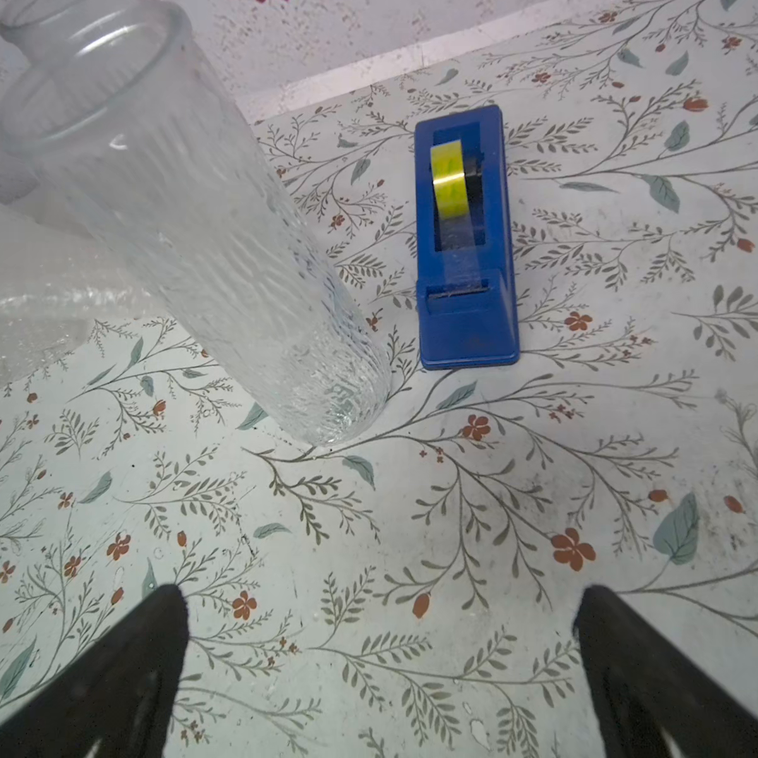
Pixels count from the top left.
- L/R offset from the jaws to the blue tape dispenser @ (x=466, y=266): Right by 4 cm.
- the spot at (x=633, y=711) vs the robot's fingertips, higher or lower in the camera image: Lower.
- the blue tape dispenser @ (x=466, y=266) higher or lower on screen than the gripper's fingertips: Higher.
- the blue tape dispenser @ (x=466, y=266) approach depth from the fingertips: 16 cm.
